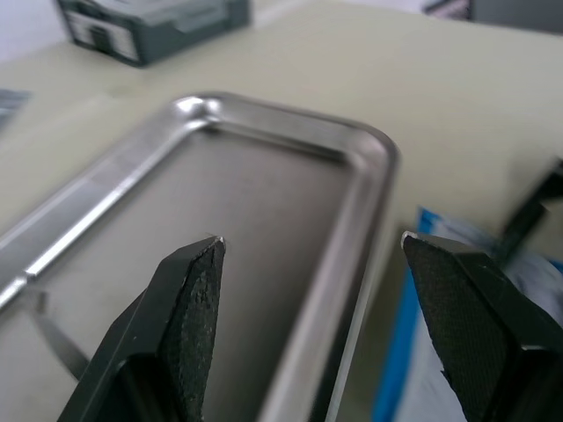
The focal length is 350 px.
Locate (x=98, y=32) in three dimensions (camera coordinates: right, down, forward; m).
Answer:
(-0.248, -0.239, 0.457)

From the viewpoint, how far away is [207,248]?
0.279 feet

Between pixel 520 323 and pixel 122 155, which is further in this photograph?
pixel 122 155

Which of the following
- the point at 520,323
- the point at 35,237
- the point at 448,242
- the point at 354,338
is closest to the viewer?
the point at 520,323

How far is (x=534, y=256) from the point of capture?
0.716 ft

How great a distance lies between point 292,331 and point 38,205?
0.212 m

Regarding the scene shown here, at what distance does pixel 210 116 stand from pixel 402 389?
0.889 ft

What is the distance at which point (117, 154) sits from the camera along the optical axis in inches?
10.34

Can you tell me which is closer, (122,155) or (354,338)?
(354,338)

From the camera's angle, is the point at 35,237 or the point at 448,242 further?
the point at 35,237

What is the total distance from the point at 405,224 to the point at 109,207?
21.2 cm

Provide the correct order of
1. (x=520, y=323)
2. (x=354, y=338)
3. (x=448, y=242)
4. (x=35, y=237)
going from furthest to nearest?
(x=35, y=237) → (x=354, y=338) → (x=448, y=242) → (x=520, y=323)

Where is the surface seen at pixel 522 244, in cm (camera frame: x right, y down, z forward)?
(14.5, 2.0, 20.7)

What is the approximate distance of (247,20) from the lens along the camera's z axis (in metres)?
0.533

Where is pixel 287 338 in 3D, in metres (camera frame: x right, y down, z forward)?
(0.002, 0.066, 0.180)

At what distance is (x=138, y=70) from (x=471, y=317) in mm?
498

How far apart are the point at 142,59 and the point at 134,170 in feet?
0.767

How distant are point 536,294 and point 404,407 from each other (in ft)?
0.389

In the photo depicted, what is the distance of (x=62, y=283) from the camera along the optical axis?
20.8 centimetres

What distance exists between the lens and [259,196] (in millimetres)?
265

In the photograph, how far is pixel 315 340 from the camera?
0.180 metres

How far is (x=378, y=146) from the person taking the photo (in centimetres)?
27.3

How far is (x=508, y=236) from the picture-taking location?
0.207 m
